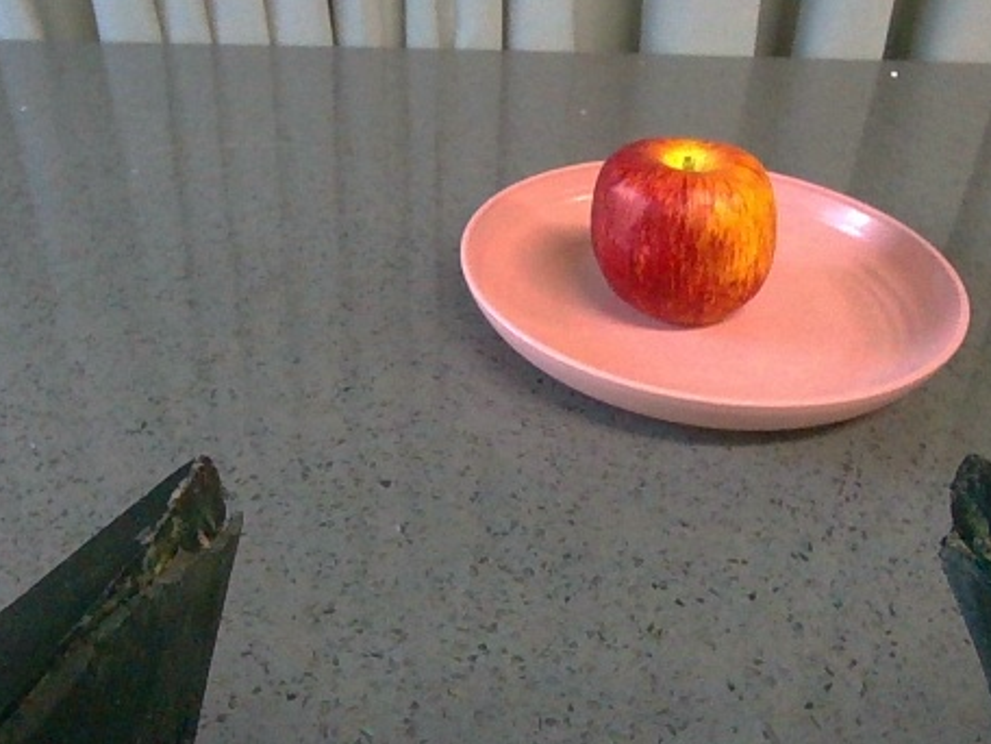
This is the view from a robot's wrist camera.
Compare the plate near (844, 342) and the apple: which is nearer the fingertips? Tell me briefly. Looks like the apple.
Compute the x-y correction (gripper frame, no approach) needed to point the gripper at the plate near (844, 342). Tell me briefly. You'd move 4.9 inches right and 4.5 inches down.
